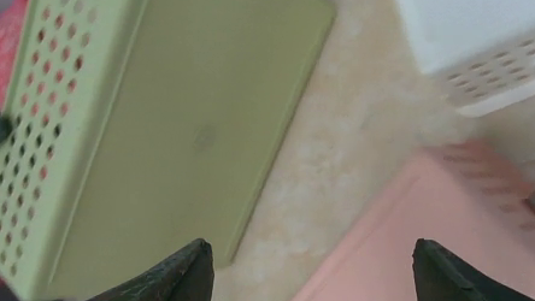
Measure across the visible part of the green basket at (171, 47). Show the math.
Physical size: about 21.3 cm
Edge pixels: (12, 75), (279, 146)
Size in the image = sqrt((279 - 12)^2 + (146 - 75)^2) = 276 px
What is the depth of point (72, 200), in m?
0.314
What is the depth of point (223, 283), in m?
0.480
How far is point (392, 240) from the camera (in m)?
0.283
